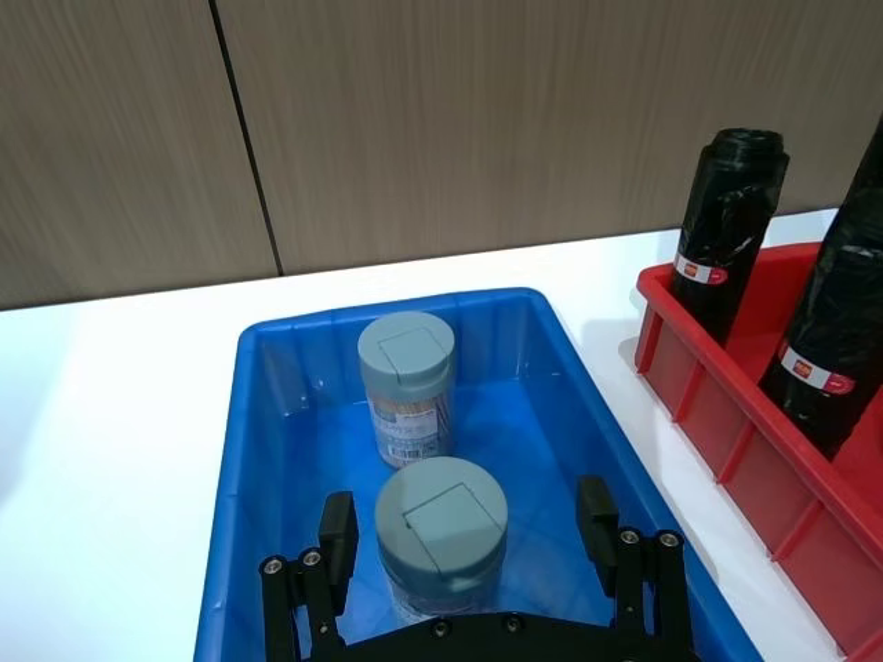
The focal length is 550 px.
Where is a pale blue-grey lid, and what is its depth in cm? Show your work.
Pixel: (406, 348)
Opposite edges: (359, 357), (453, 357)
Apparent size = 453 - 359 = 94 px
Physical size ~ 4.5 cm
Depth = focal length * physical size / apparent size = 550 * 4.5 / 94 = 26.3 cm
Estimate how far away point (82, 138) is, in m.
0.383
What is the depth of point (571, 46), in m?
0.414
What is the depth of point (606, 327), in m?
0.418
